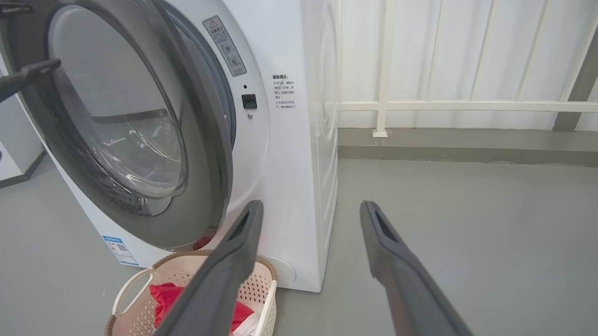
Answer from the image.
<question>Would you say the white washing machine seen at (290, 154) sits under 15 centimetres away from the camera? (Y/N)</question>
<answer>N</answer>
<question>How far is the surface at (70, 61) from me, looking through this camera?</question>
<answer>about 37.5 centimetres</answer>
<question>Report the depth value at the washing machine door seen at (211, 154).</question>
<answer>about 26.0 centimetres</answer>
<question>How far away does the white railing seen at (384, 106) sit from the point where this was shot?</question>
<answer>about 102.6 centimetres</answer>
